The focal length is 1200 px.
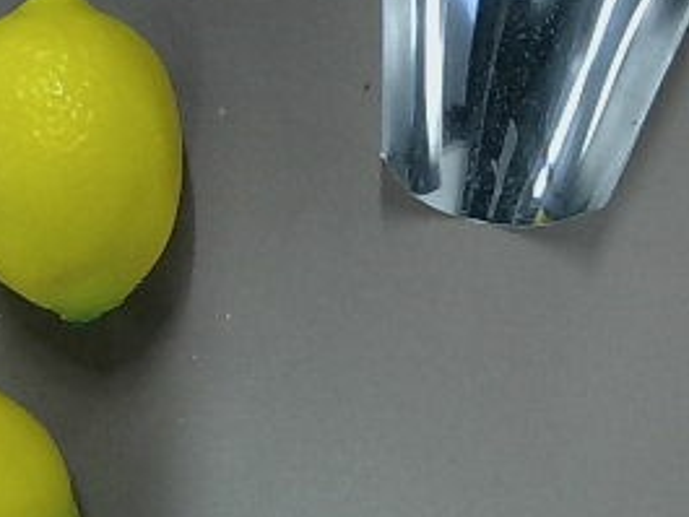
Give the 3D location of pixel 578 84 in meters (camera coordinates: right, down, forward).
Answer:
(0.068, -0.051, 0.346)

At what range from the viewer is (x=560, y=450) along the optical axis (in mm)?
378

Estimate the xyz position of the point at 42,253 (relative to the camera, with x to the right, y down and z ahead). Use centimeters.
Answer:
(-7.9, -0.2, 32.2)

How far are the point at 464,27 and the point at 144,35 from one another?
0.333ft

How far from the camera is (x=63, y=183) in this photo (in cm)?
31.7

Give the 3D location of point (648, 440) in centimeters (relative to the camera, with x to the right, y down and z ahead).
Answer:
(9.6, 5.7, 37.7)

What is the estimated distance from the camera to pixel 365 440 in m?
0.38

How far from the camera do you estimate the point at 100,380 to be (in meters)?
0.38

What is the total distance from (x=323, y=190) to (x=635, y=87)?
101 mm

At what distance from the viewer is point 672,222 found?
0.37m

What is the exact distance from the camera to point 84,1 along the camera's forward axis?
0.34 metres

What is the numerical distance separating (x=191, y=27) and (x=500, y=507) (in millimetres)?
179

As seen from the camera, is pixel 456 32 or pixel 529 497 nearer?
pixel 456 32

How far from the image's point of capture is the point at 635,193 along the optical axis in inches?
14.70

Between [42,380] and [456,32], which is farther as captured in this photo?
[42,380]

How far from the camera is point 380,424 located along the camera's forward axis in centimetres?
38.0

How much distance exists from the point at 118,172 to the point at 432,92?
96 mm

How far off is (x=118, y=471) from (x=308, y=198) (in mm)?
103

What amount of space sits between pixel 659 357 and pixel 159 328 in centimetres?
15.7

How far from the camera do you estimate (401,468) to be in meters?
0.38
